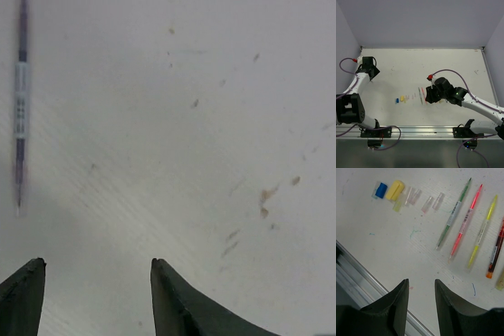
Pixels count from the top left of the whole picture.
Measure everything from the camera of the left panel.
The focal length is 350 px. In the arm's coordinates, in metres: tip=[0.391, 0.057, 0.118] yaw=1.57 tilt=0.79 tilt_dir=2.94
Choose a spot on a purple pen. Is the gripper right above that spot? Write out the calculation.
Purple pen: at (19, 108)
Spot straight below the gripper: (78, 233)
Error right in the picture ≈ -0.039 m
Error up in the picture ≈ 0.086 m
Picture right, in the arm's axes = (cos(yaw), sin(yaw)) = (cos(1.57), sin(1.57)) = (0.001, 1.000)
Picture up, in the arm's axes = (-sin(yaw), cos(yaw)) = (-1.000, 0.001)
Move = error right × picture right + error up × picture up = -0.039 × (0.001, 1.000) + 0.086 × (-1.000, 0.001) = (-0.086, -0.039) m
Goal = tip + move = (0.391, 0.057) + (-0.086, -0.039) = (0.305, 0.018) m
Distance to move = √((-0.086)² + (-0.039)²) = 0.094 m
Lined up (within 0.02 m)? 0.094 ≥ 0.02, so no
